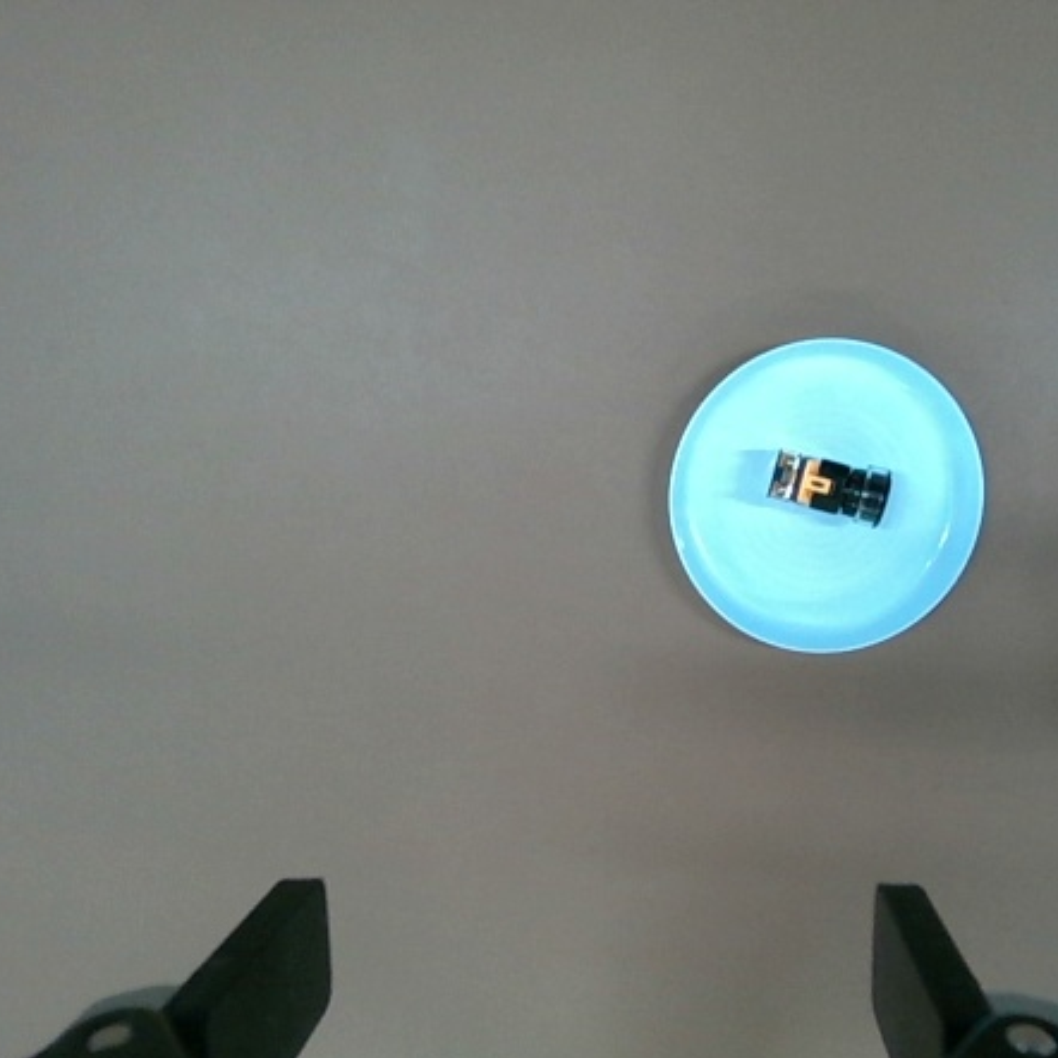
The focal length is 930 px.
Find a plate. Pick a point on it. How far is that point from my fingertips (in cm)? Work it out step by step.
Where the fingertips would meet: pixel (600, 935), depth ≈ 16.4 cm
Plate: pixel (807, 580), depth ≈ 57.0 cm
Ahead = object depth − fingertip depth = 57.0 − 16.4 = 40.6 cm
Right of the fingertips ≈ 10.2 cm
Down from the fingertips ≈ -6.5 cm
Straight-line distance = √(ahead² + right² + down²) = √(40.6² + 10.2² + (-6.5)²) = 42.4 cm
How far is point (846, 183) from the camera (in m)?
0.535
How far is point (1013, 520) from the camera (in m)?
0.568
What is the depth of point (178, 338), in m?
0.550
